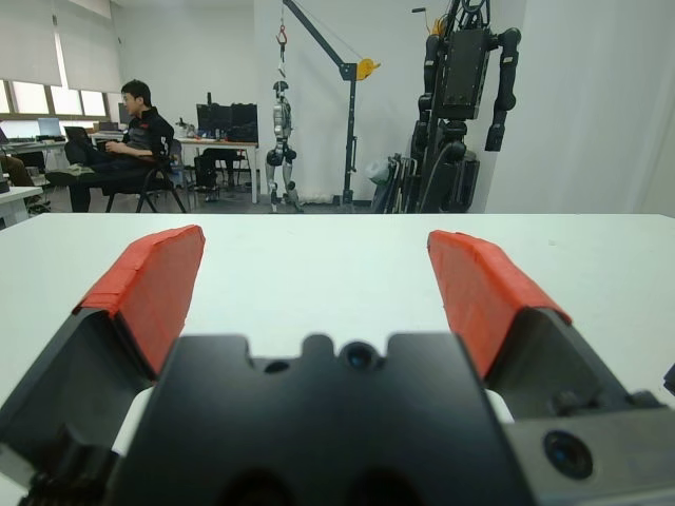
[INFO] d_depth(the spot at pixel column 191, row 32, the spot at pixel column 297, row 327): 3.32 m
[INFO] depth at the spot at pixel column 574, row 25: 1.85 m
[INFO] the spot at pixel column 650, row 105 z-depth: 1.93 m
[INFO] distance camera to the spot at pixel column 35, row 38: 3.39 m
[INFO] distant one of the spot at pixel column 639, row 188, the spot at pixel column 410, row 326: the spot at pixel column 639, row 188
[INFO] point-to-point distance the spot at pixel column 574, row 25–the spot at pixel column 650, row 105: 0.72 m
